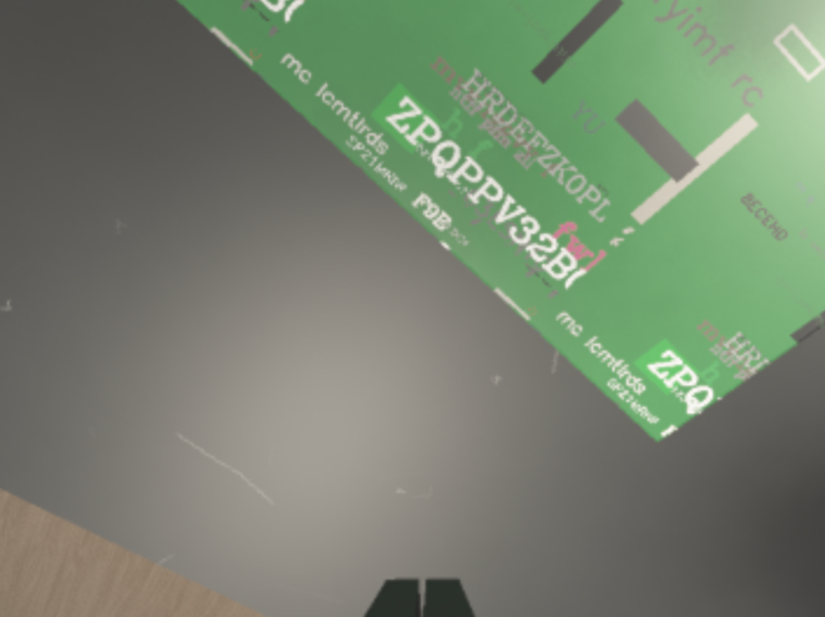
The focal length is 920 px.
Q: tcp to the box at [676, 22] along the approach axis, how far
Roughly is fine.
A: 6 centimetres.
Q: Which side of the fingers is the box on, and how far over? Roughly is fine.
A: 4 centimetres to the right.
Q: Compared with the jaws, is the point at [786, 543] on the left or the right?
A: Right.
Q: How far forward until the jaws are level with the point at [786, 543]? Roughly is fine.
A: 8 centimetres.
